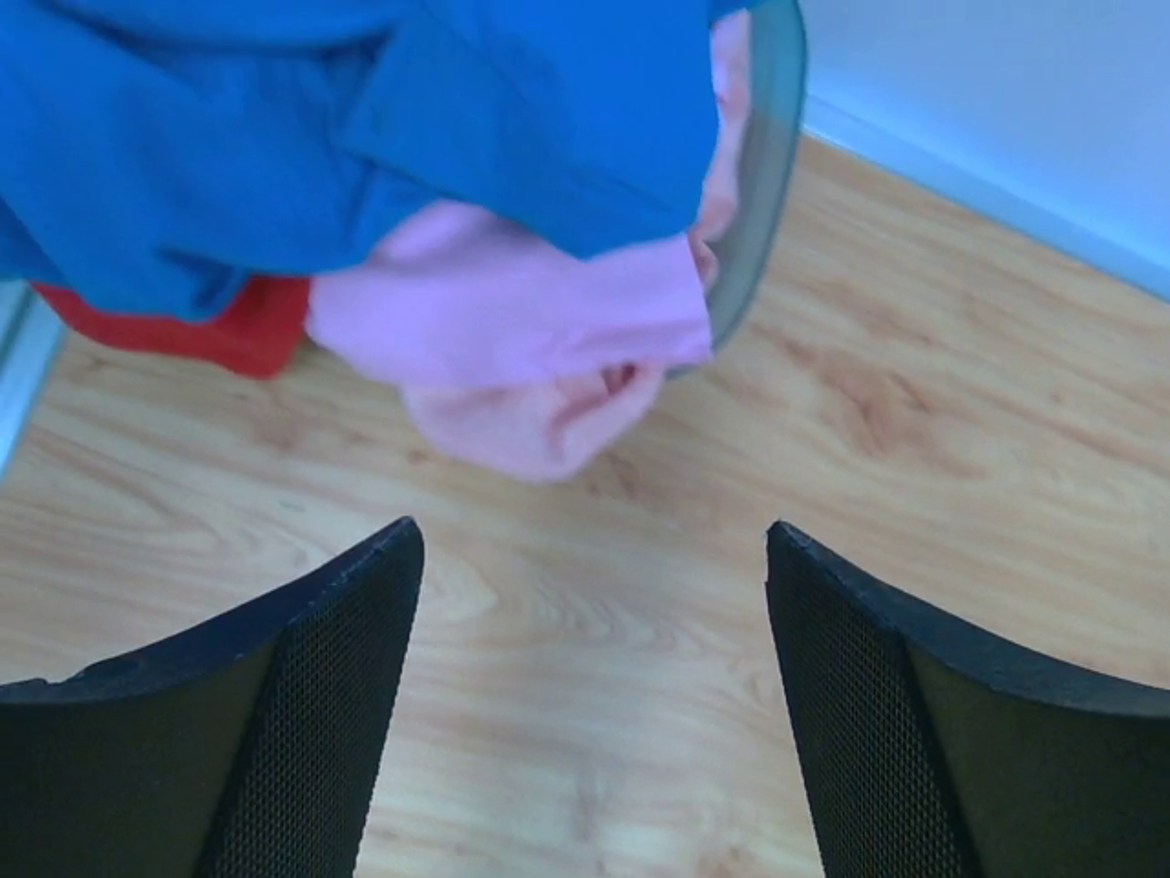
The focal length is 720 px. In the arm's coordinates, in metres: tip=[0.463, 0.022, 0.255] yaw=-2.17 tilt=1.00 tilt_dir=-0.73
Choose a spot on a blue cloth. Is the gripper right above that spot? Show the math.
Blue cloth: pixel (192, 147)
Going straight down, the gripper lands at: (499, 536)
Gap right in the picture ≈ -0.104 m
Gap up in the picture ≈ 0.110 m
Picture right, in the arm's axes = (cos(yaw), sin(yaw)) = (cos(-2.17), sin(-2.17)) = (-0.564, -0.826)
Picture up, in the arm's axes = (-sin(yaw), cos(yaw)) = (0.826, -0.564)
Move = gap right * picture right + gap up * picture up = -0.104 * (-0.564, -0.826) + 0.110 * (0.826, -0.564) = (0.150, 0.024) m
New position = tip + move = (0.463, 0.022) + (0.150, 0.024) = (0.613, 0.046) m
Length of the move = sqrt(0.150^2 + 0.024^2) = 0.152 m
Lined up (within 0.02 m)? 0.152 >= 0.02, so no
